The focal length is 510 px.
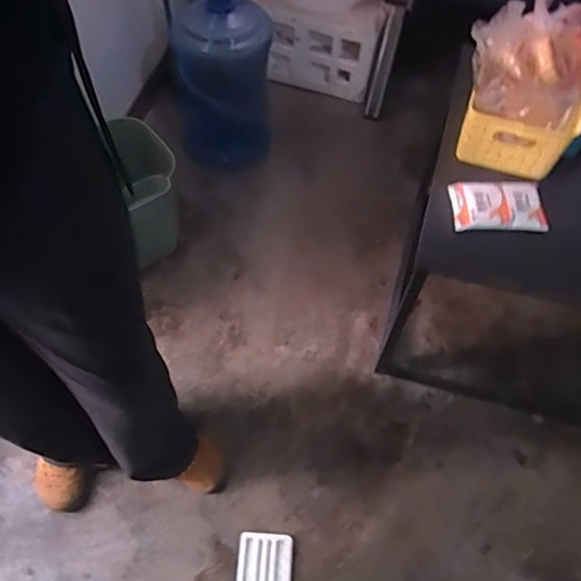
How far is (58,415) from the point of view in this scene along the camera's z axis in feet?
2.518

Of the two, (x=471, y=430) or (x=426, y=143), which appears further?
(x=426, y=143)

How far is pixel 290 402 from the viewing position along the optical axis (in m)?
1.207

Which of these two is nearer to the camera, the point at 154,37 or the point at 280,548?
the point at 280,548

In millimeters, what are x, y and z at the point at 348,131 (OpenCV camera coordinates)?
(183, -492, 1764)

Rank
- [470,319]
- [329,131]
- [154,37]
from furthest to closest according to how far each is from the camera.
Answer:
1. [329,131]
2. [154,37]
3. [470,319]

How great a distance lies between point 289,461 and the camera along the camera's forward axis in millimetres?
1118

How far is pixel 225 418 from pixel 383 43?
1197 mm

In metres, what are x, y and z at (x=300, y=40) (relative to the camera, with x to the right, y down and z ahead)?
(0.027, -0.745, 1.715)

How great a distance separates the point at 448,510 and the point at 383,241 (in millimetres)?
772

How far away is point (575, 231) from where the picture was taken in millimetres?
1208

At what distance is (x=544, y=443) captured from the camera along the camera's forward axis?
45.66 inches

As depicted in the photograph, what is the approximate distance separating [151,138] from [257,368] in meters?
0.588

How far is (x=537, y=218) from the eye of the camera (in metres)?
0.929

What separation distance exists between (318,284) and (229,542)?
27.90 inches

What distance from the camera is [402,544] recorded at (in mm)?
1002

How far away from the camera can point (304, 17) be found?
5.378ft

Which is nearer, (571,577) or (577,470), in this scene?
(571,577)

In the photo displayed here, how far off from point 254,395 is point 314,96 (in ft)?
3.508

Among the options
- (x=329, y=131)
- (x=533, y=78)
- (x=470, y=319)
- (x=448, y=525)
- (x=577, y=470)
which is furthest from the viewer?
(x=329, y=131)

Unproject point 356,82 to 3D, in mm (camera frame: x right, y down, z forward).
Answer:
(202, -631, 1741)

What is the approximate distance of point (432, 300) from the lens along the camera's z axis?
52.90 inches

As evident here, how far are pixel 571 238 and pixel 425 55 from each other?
0.710 metres
